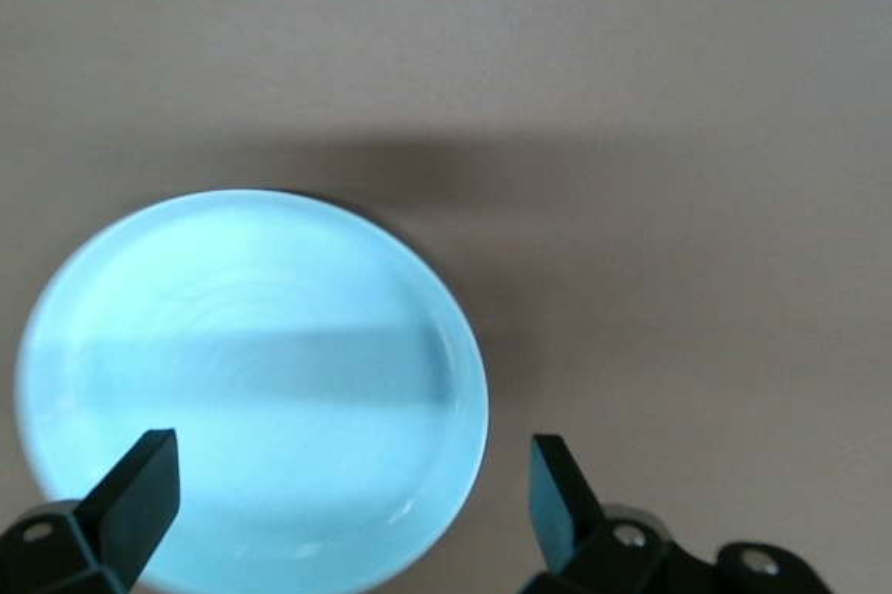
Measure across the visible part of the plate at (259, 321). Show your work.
Physical size ≈ 19.3 cm
Edge pixels: (17, 395), (486, 395)
Apparent size = 486 - 17 = 469 px
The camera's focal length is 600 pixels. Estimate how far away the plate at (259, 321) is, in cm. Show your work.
Depth = focal length × physical size / apparent size = 600 × 19.3 / 469 = 24.7 cm
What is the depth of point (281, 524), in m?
0.263
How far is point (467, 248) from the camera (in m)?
0.237
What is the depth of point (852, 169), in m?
0.230
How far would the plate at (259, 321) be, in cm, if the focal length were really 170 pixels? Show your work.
Depth = focal length × physical size / apparent size = 170 × 19.3 / 469 = 7.0 cm
